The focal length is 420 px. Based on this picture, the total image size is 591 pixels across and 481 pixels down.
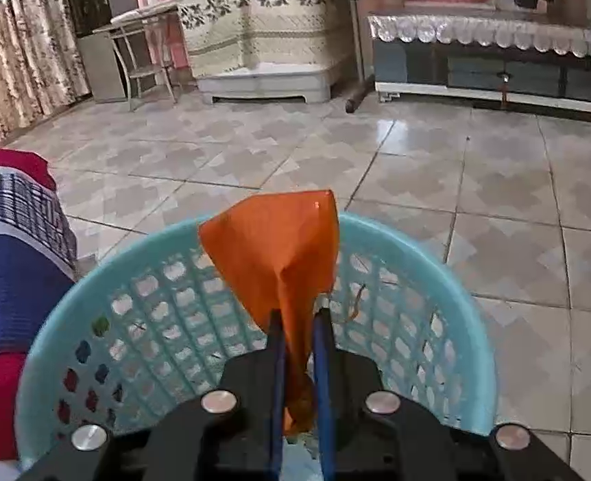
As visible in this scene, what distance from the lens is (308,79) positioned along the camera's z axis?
6.012ft

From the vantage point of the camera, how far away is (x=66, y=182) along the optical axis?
1621mm

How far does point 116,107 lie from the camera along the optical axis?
7.953 ft

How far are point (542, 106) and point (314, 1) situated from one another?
1087 mm

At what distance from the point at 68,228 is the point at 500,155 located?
1316mm

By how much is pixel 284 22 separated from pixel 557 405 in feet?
5.691

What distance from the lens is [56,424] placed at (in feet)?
0.626

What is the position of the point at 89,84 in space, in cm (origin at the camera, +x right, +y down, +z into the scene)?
(-149.4, -110.4, 264.0)

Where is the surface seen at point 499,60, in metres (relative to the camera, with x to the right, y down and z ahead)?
(0.846, -0.728, 1.485)

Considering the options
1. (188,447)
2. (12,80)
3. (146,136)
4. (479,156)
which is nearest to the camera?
(188,447)

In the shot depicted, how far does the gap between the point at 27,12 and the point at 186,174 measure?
194.8cm

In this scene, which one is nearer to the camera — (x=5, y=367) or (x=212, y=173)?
(x=5, y=367)

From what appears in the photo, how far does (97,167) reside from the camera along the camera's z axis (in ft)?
5.573

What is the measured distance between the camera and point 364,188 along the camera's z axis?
1254mm

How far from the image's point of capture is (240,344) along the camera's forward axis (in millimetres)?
349

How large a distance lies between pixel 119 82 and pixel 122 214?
5.275 feet

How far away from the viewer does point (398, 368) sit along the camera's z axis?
28.8 centimetres

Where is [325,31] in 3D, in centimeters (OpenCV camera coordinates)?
(13.3, -92.7, 171.6)

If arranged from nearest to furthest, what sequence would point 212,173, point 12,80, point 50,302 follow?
1. point 50,302
2. point 212,173
3. point 12,80

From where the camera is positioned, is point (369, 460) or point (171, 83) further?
point (171, 83)

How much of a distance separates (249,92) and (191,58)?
1.254 feet

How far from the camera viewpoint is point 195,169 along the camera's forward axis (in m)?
1.518
